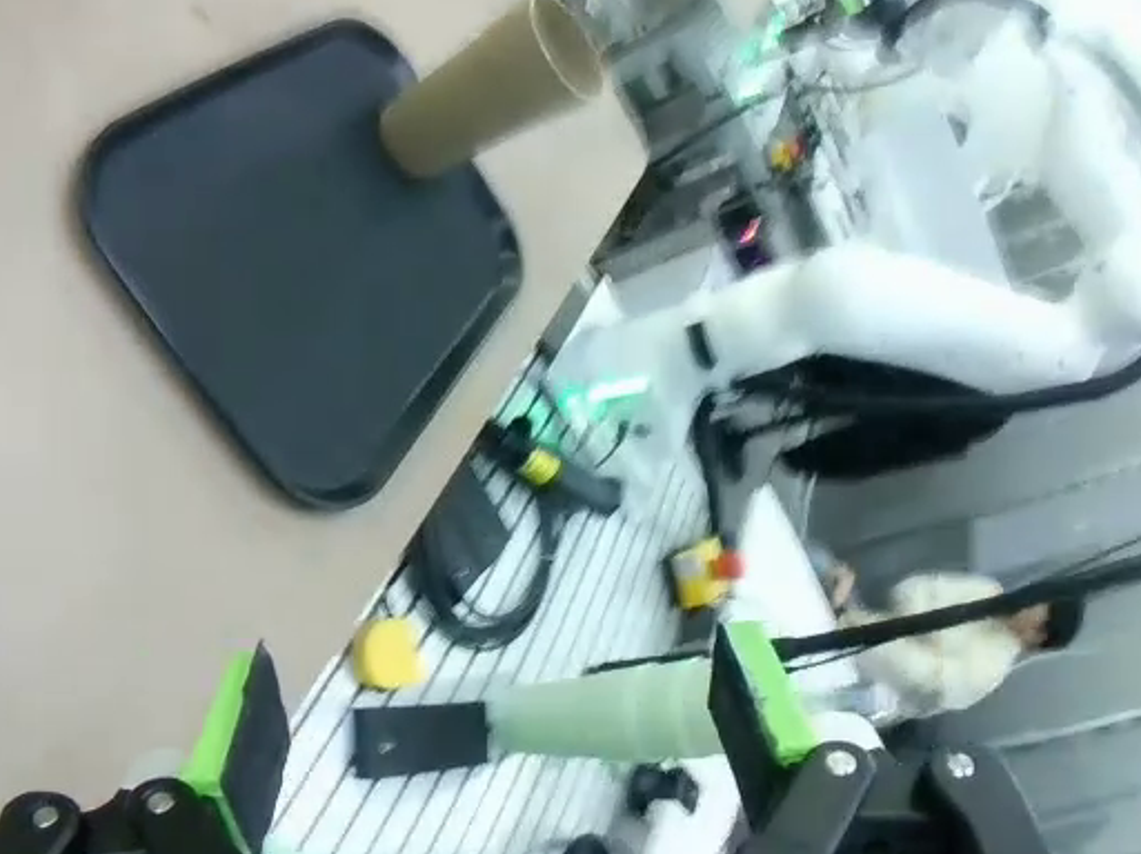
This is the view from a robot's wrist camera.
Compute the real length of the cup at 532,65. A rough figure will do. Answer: Around 7 inches long.
